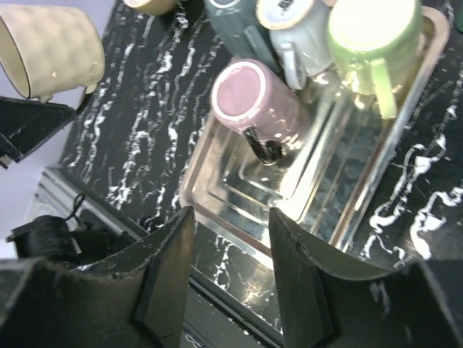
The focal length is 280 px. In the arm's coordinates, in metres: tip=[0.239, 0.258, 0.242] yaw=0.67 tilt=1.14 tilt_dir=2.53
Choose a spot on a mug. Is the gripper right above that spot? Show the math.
Mug: pixel (52, 47)
Going straight down, the gripper lands at: (331, 223)
Error right in the picture ≈ -0.200 m
Error up in the picture ≈ 0.168 m
Picture right, in the arm's axes = (cos(yaw), sin(yaw)) = (cos(0.67), sin(0.67)) = (0.784, 0.621)
Picture up, in the arm's axes = (-sin(yaw), cos(yaw)) = (-0.621, 0.784)
Move = error right * picture right + error up * picture up = -0.200 * (0.784, 0.621) + 0.168 * (-0.621, 0.784) = (-0.261, 0.008) m
Goal = tip + move = (0.239, 0.258) + (-0.261, 0.008) = (-0.022, 0.266) m
Distance to move = sqrt((-0.261)^2 + 0.008^2) = 0.261 m
Lined up (within 0.02 m)? 0.261 >= 0.02, so no
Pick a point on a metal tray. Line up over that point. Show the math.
Metal tray: pixel (217, 210)
Going straight down, the gripper lands at: (331, 223)
Error right in the picture ≈ -0.165 m
Error up in the picture ≈ 0.022 m
Picture right, in the arm's axes = (cos(yaw), sin(yaw)) = (cos(0.67), sin(0.67)) = (0.784, 0.621)
Picture up, in the arm's axes = (-sin(yaw), cos(yaw)) = (-0.621, 0.784)
Move = error right * picture right + error up * picture up = -0.165 * (0.784, 0.621) + 0.022 * (-0.621, 0.784) = (-0.143, -0.085) m
Goal = tip + move = (0.239, 0.258) + (-0.143, -0.085) = (0.096, 0.173) m
Distance to move = sqrt((-0.143)^2 + (-0.085)^2) = 0.166 m
Lined up already (within 0.02 m)? 0.166 >= 0.02, so no
